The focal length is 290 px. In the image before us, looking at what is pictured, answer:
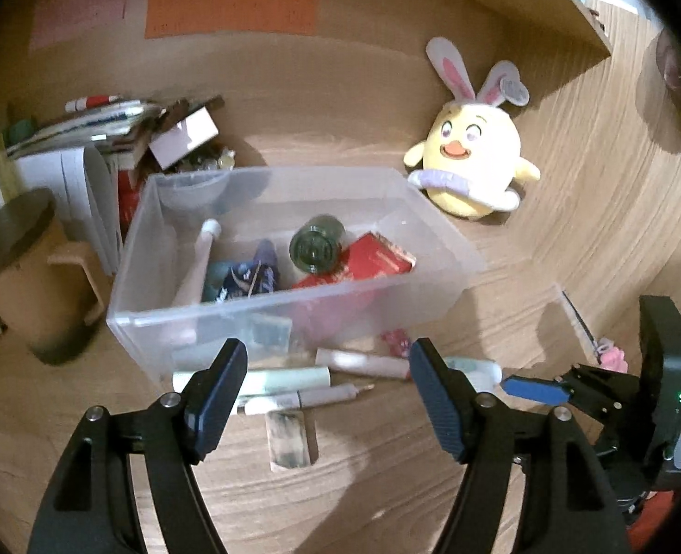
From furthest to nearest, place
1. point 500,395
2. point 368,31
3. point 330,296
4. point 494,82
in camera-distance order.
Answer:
point 494,82 → point 368,31 → point 500,395 → point 330,296

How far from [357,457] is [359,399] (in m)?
0.043

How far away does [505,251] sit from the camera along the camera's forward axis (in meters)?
0.368

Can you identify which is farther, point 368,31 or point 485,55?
point 485,55

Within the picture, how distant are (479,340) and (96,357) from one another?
33.6cm

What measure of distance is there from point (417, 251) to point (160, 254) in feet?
0.807

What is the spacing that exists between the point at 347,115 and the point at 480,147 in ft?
0.623

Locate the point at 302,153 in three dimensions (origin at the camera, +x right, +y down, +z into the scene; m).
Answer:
(-0.054, -0.176, 0.377)

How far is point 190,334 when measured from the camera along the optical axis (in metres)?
0.138

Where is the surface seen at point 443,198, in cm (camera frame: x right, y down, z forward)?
(14.6, -10.9, 37.2)

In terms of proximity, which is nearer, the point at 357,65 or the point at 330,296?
the point at 330,296

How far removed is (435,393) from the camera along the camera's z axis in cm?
8.6

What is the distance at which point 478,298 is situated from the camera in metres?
0.287

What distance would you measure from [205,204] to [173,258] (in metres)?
0.060

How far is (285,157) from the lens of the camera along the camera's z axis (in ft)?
1.216

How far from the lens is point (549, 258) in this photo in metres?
0.350

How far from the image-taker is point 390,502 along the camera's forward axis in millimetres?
137

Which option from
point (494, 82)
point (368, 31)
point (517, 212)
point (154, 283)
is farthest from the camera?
point (517, 212)

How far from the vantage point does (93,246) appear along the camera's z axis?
0.177 meters

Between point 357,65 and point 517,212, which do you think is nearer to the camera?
point 357,65

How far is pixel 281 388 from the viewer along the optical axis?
17.3 centimetres

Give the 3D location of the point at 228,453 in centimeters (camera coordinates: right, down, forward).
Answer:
(-6.8, 11.1, 14.3)

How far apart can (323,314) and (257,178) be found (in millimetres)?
153
